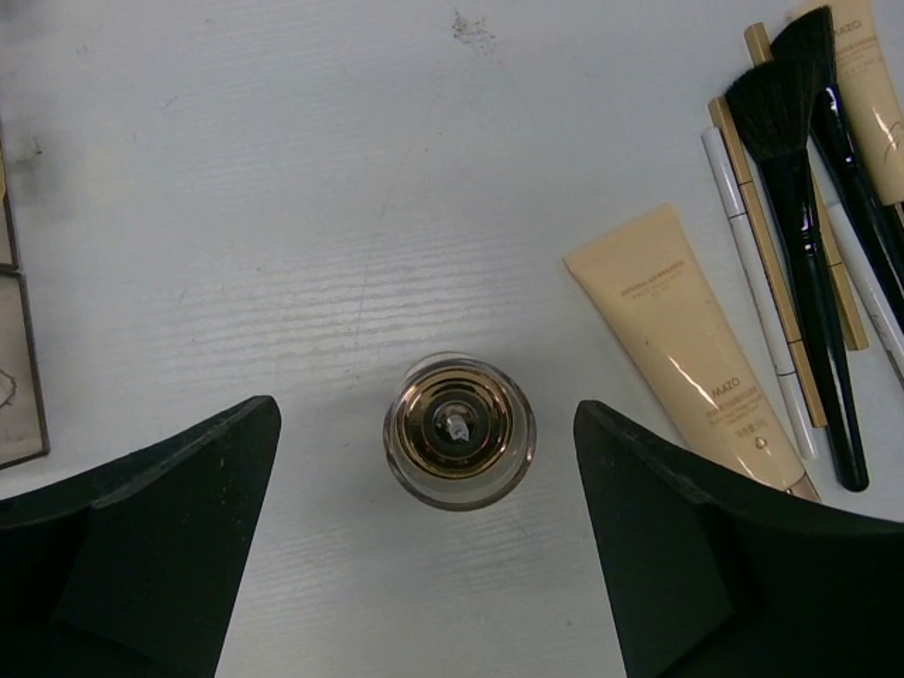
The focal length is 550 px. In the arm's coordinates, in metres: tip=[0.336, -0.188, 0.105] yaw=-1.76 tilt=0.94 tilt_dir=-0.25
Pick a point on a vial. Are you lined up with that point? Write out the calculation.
Vial: at (459, 430)
Spot straight below the gripper: (425, 410)
Error right in the image: about 0.008 m
Error up in the image: about -0.004 m
Image right, in the arm's axes = (cos(yaw), sin(yaw)) = (cos(-1.76), sin(-1.76)) = (-0.188, -0.982)
Image up, in the arm's axes = (-sin(yaw), cos(yaw)) = (0.982, -0.188)
Move = error right * image right + error up * image up = 0.008 * (-0.188, -0.982) + (-0.004) * (0.982, -0.188) = (-0.005, -0.007) m
Goal = tip + move = (0.336, -0.188) + (-0.005, -0.007) = (0.331, -0.195) m
Length of the move = sqrt((-0.005)^2 + (-0.007)^2) = 0.009 m
Lined up (within 0.02 m)? 0.009 < 0.02, so yes
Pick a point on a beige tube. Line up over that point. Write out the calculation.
Beige tube: at (641, 276)
Spot straight below the gripper: (425, 410)
Error right in the image: about 0.094 m
Error up in the image: about 0.053 m
Image right, in the arm's axes = (cos(yaw), sin(yaw)) = (cos(-1.76), sin(-1.76)) = (-0.188, -0.982)
Image up, in the arm's axes = (-sin(yaw), cos(yaw)) = (0.982, -0.188)
Move = error right * image right + error up * image up = 0.094 * (-0.188, -0.982) + 0.053 * (0.982, -0.188) = (0.034, -0.102) m
Goal = tip + move = (0.336, -0.188) + (0.034, -0.102) = (0.370, -0.290) m
Length of the move = sqrt(0.034^2 + (-0.102)^2) = 0.108 m
Lined up before the move (within 0.02 m)? 0.108 >= 0.02, so no
